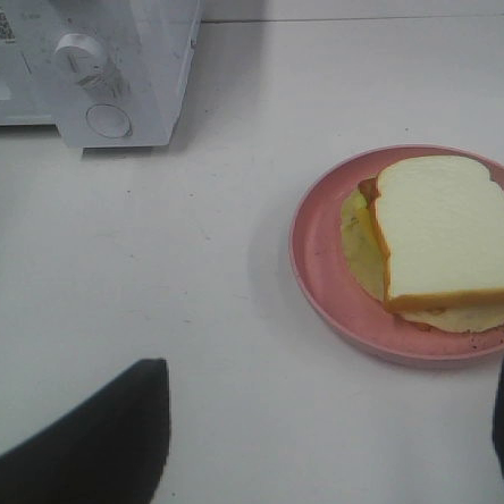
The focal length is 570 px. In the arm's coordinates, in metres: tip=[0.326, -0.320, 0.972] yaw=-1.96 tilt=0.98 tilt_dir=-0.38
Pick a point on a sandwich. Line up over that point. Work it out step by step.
Sandwich: at (452, 234)
Spot straight below the gripper: below the picture
Offset right in the picture ≈ 0.089 m
Offset up in the picture ≈ 0.197 m
Picture right, in the arm's axes = (cos(yaw), sin(yaw)) = (cos(-1.96), sin(-1.96)) = (-0.379, -0.925)
Picture up, in the arm's axes = (-sin(yaw), cos(yaw)) = (0.925, -0.379)
Move = offset right * picture right + offset up * picture up = 0.089 * (-0.379, -0.925) + 0.197 * (0.925, -0.379) = (0.148, -0.157) m
Target = tip + move = (0.326, -0.320) + (0.148, -0.157) = (0.474, -0.477) m
Distance to move = sqrt(0.148^2 + (-0.157)^2) = 0.216 m
Lined up before the move (within 0.02 m)? 0.216 >= 0.02, so no
